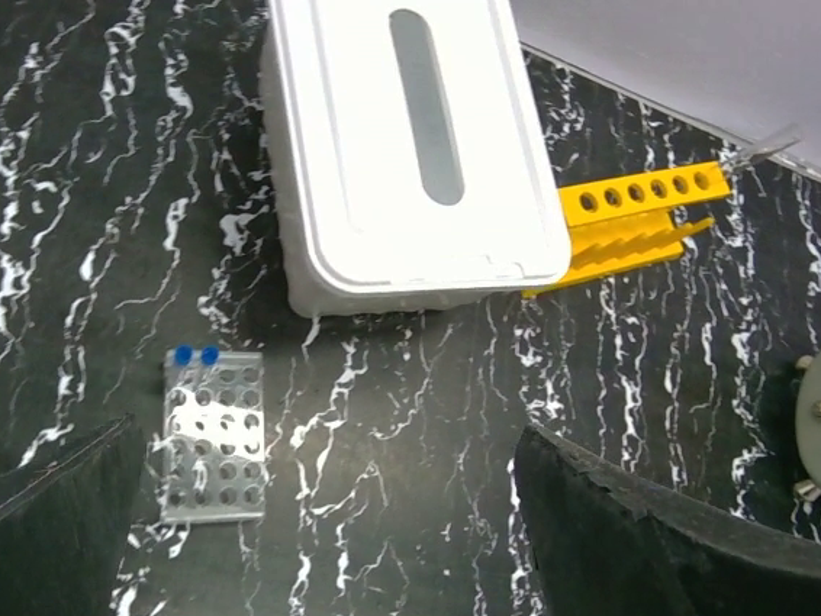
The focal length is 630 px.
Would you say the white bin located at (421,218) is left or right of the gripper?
right

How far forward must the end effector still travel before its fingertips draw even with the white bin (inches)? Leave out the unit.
11.0

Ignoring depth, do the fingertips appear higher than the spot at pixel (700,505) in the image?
yes

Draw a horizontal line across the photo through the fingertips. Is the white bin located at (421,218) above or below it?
above

